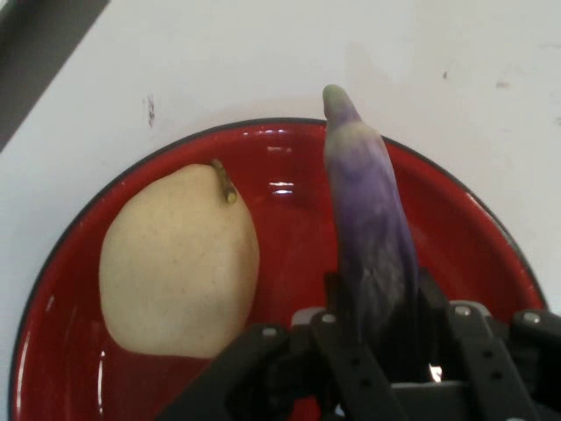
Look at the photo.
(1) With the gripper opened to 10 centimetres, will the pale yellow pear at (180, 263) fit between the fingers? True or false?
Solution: True
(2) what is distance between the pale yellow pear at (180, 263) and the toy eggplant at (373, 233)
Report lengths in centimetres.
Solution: 9.1 centimetres
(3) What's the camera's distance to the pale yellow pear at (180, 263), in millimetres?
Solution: I'd say 217 millimetres.
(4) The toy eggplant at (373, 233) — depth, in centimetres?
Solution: Looks like 16.0 centimetres.
